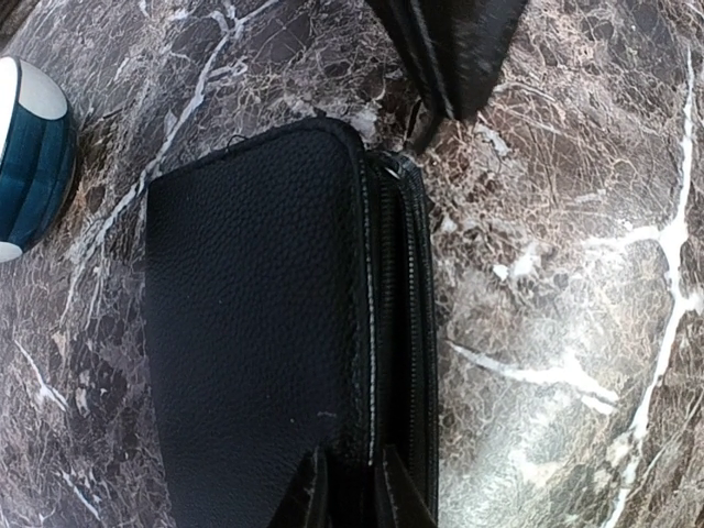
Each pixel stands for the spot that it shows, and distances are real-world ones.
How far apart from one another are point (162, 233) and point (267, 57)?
9.4 cm

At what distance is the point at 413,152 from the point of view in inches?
5.29

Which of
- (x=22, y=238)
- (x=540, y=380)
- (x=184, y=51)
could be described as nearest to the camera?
(x=540, y=380)

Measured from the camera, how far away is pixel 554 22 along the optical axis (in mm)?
123

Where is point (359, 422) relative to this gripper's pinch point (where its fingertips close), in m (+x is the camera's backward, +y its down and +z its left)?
(0.010, -0.018, -0.001)

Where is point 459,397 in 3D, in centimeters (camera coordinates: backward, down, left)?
(-12.4, 4.7, -4.1)

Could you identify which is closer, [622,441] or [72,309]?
[622,441]

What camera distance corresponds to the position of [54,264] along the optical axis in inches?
6.95

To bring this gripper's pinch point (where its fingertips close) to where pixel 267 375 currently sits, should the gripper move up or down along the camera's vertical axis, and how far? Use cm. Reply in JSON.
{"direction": "up", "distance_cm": 2.5}

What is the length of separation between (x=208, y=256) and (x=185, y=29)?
0.485ft

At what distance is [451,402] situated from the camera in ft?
0.409

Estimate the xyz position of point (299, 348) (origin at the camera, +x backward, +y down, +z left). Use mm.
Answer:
(-91, 20, 11)

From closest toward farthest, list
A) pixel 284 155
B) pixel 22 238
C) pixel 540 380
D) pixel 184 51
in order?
pixel 284 155 < pixel 540 380 < pixel 22 238 < pixel 184 51

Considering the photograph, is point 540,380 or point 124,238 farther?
point 124,238

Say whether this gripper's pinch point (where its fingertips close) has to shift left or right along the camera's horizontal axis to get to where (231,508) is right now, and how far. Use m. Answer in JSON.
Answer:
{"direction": "left", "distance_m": 0.039}

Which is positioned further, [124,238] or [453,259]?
[124,238]

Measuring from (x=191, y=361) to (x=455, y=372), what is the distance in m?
0.089

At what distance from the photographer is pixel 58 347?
172 millimetres

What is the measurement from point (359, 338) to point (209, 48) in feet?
0.537

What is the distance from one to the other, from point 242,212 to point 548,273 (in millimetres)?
104

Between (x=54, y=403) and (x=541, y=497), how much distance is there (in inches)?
10.17

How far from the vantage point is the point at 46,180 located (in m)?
0.138

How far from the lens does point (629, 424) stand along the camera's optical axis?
0.107 meters

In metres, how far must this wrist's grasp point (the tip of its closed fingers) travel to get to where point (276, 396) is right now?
0.028

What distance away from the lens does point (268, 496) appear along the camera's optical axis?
94 mm

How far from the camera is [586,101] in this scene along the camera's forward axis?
0.391 ft

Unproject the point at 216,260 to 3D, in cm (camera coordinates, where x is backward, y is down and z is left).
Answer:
(-10.6, -0.2, 3.7)
